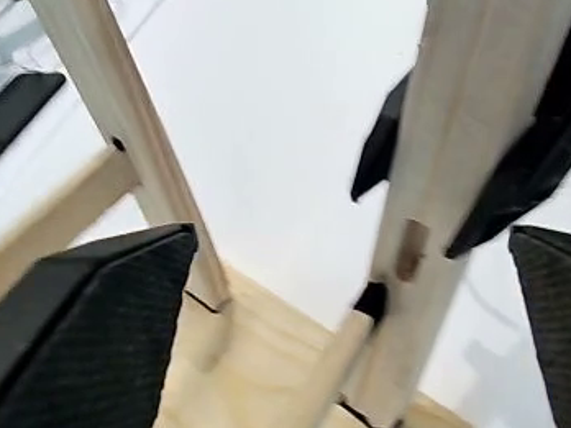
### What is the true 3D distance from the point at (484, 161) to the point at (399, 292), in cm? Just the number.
7.0

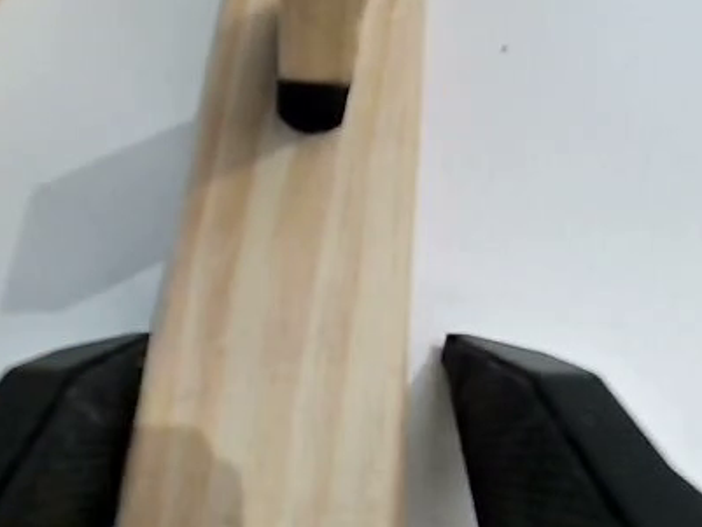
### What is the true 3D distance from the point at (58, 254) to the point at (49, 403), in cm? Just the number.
4.8

